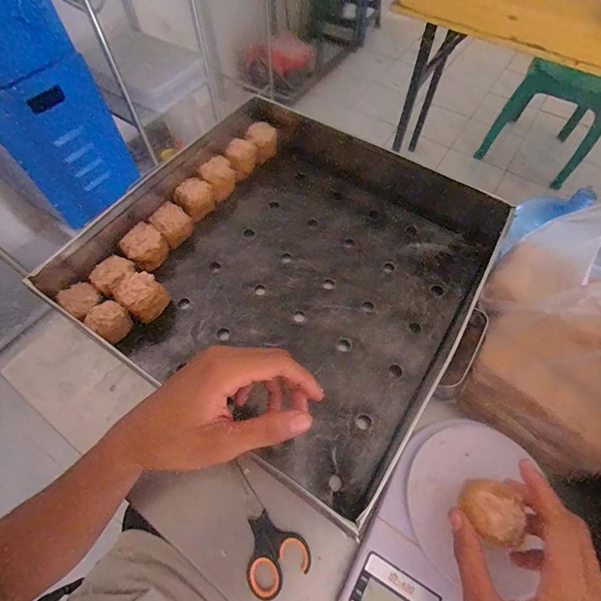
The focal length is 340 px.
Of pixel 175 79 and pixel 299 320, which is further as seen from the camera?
pixel 175 79

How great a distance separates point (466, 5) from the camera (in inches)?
40.91

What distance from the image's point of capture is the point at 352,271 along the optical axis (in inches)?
18.47

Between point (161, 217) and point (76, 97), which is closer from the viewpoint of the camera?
point (161, 217)

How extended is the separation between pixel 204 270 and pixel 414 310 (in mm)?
283

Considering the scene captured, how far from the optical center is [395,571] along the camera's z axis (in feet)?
1.00

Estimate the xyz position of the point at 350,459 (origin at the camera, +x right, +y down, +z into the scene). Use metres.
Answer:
(0.051, 0.163, 0.351)

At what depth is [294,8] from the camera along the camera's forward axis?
200.1 cm

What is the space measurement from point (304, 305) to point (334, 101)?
195.8 cm

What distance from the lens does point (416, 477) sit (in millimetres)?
325

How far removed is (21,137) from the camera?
0.96 metres

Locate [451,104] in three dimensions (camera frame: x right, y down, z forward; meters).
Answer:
(0.972, -1.261, 2.214)

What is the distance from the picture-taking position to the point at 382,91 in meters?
2.17

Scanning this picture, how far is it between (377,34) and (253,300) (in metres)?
2.65

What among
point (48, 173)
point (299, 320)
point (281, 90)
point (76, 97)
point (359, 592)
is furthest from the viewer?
point (281, 90)

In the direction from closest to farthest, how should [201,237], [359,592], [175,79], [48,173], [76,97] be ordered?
[359,592], [201,237], [76,97], [48,173], [175,79]

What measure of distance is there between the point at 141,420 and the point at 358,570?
233 mm

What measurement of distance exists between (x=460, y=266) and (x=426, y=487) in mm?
281

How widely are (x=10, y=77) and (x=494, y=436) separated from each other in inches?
46.98

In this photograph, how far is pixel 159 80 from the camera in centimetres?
121.6

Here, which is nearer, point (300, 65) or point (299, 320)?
point (299, 320)

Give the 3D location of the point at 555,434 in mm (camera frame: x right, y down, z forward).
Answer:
(239, 126, 322)

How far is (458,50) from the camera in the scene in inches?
82.95
